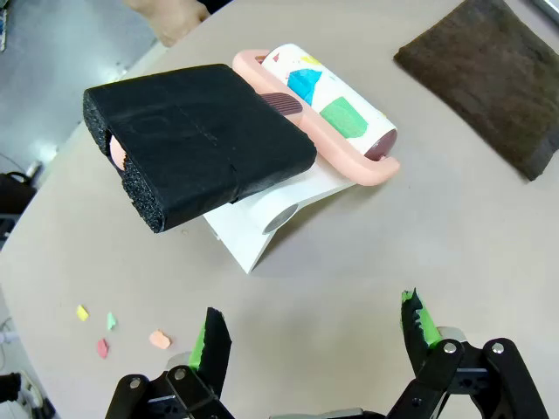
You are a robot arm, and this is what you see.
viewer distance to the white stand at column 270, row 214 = 15 centimetres
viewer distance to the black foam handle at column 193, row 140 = 12 centimetres
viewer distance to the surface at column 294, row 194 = 16 centimetres
